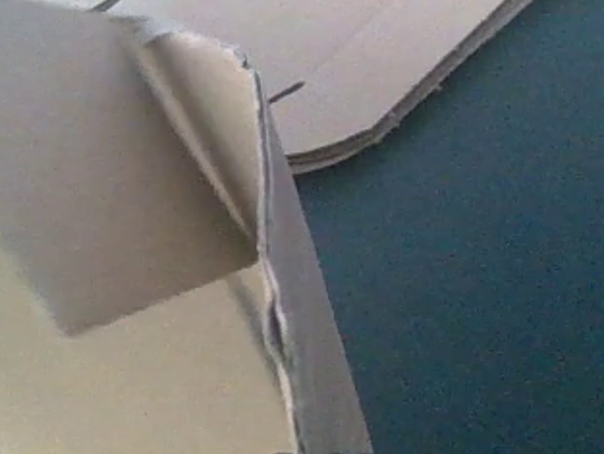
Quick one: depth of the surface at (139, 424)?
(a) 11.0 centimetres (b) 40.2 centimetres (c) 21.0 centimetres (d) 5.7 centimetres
(c) 21.0 centimetres
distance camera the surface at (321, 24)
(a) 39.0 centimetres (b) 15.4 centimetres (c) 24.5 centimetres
(a) 39.0 centimetres
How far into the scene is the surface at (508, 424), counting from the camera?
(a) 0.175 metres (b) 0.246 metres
(b) 0.246 metres
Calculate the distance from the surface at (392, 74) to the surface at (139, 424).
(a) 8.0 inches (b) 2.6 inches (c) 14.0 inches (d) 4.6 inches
(a) 8.0 inches
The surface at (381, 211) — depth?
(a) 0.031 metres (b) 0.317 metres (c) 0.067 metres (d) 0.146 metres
(b) 0.317 metres
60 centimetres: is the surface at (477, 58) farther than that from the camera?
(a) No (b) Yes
(a) No
